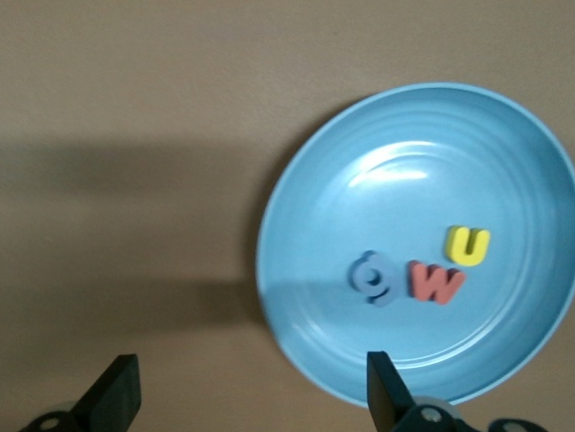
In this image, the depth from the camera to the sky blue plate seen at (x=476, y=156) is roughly 23.5 cm.
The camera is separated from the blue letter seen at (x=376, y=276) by 24.0 cm.
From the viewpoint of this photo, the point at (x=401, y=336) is 25.1 cm away.
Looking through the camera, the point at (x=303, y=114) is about 22.5 cm away.
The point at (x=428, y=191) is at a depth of 23.8 cm.
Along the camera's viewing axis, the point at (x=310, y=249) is 23.4 cm out.
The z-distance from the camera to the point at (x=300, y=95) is 22.3 cm.
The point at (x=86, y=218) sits 22.1 cm from the camera.
